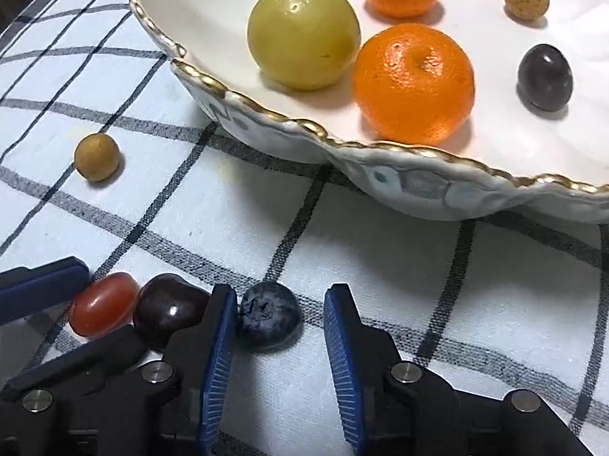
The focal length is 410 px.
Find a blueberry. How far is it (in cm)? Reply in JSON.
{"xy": [269, 316], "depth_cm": 12.1}
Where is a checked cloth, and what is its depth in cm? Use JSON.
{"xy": [472, 293], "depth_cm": 12.3}
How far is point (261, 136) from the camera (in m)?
0.116
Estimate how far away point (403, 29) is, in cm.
13.7
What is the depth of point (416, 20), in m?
0.196
